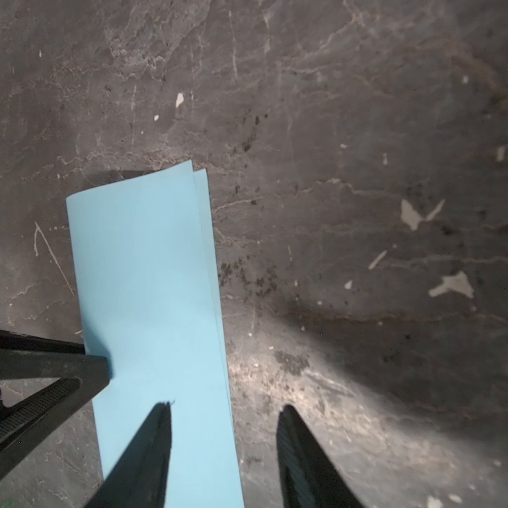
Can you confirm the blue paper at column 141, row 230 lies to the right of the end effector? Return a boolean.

false

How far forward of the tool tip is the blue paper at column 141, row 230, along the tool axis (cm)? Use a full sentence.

The along-axis distance from the fingertips to the blue paper at column 141, row 230 works out to 8.6cm.

